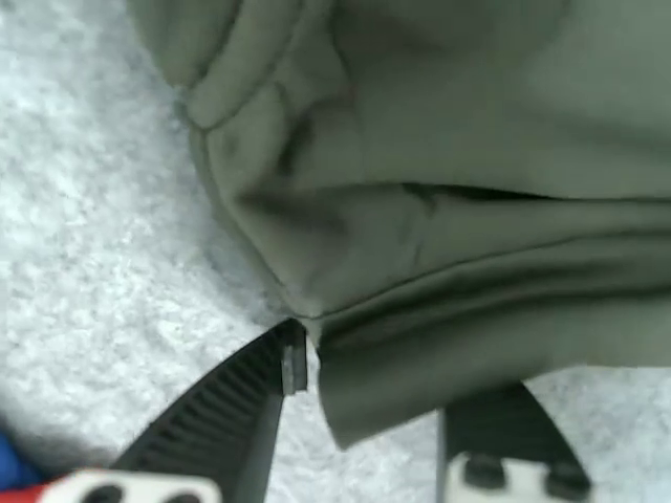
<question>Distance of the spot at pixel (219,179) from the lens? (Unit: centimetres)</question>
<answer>Approximately 9.1 centimetres.</answer>
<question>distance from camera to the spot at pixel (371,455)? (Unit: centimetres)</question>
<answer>Approximately 15.2 centimetres.</answer>
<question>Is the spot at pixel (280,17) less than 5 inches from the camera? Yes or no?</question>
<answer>Yes.</answer>
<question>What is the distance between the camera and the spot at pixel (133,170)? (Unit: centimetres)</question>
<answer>Approximately 10.0 centimetres.</answer>
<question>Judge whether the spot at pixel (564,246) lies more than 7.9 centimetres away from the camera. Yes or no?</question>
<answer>Yes.</answer>
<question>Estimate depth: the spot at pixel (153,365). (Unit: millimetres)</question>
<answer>Approximately 127 millimetres.</answer>
